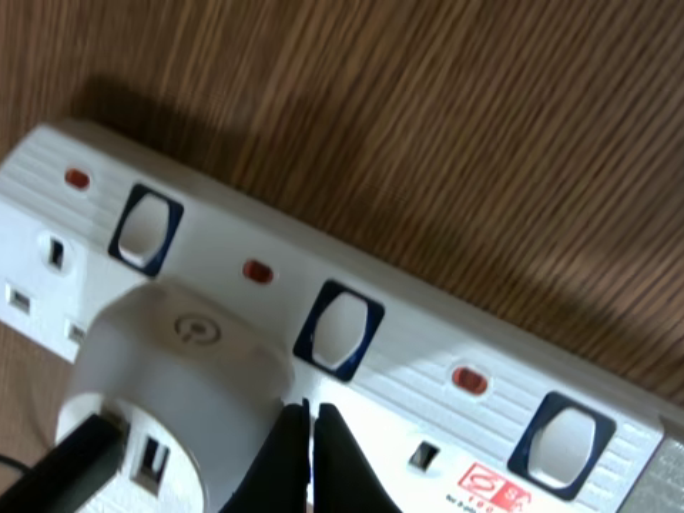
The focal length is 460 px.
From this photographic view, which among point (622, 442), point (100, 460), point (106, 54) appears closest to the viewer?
point (100, 460)

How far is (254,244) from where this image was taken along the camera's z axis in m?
0.112

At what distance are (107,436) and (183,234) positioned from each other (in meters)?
0.051

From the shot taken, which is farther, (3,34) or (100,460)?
(3,34)

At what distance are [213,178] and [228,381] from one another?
6.5 cm

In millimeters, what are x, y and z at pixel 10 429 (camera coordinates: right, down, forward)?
(-153, 80, 202)

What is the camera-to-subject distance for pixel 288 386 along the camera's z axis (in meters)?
0.106

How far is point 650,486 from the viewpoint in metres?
0.104

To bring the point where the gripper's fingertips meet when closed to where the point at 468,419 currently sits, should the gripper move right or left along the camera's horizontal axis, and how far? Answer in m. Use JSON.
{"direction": "right", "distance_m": 0.035}

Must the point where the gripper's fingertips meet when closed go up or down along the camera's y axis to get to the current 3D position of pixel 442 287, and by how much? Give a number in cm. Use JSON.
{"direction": "up", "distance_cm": 2.7}

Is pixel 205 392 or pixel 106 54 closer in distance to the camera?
pixel 205 392

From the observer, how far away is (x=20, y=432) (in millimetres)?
200

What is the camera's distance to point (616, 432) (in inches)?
4.09

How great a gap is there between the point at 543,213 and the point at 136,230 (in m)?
0.100

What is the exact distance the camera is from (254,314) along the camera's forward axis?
0.115 m

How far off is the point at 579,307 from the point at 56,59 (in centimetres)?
16.0

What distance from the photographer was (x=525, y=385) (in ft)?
0.347

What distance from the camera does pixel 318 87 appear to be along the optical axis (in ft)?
0.375

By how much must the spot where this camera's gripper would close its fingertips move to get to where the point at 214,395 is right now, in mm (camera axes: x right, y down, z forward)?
(-17, -9, -9)

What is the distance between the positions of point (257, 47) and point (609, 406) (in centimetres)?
11.7

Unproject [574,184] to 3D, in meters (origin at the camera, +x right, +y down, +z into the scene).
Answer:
(0.052, -0.016, 0.107)

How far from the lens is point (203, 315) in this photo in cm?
9.7

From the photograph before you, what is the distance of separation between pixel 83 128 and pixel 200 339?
0.251 feet

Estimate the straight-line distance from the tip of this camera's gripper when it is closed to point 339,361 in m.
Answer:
0.020

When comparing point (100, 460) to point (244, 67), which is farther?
point (244, 67)

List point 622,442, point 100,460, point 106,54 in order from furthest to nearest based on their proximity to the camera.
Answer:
point 106,54 → point 622,442 → point 100,460

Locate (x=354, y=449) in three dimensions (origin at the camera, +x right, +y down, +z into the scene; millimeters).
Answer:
(2, 30, 73)
